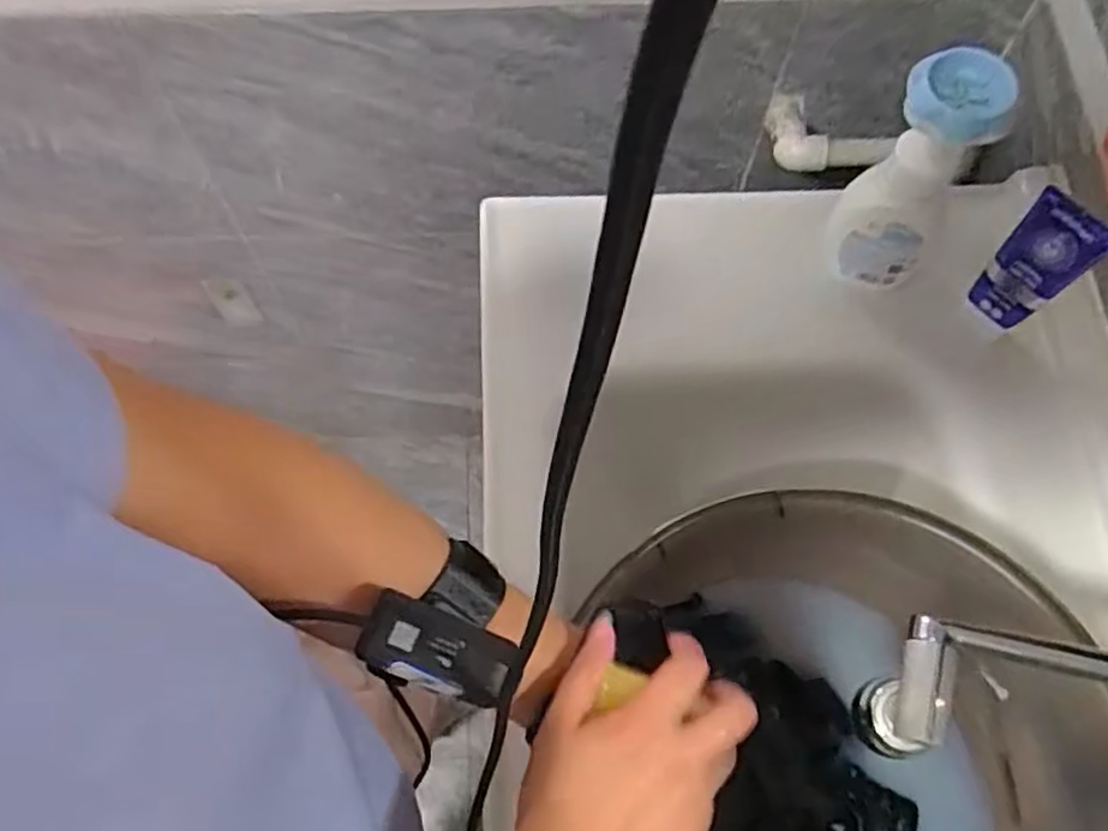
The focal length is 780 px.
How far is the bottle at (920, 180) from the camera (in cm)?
58.9
